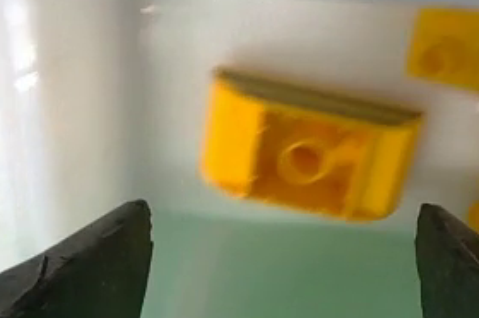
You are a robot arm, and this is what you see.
(1) Check whether the width of the yellow brick located at <288, 146> is under 7 centimeters. True or false?
Solution: true
(2) Work out how long the yellow brick located at <288, 146> is.
Solution: 5.7 centimeters
(3) What is the depth value of the yellow brick located at <288, 146>?
Solution: 18.6 centimeters
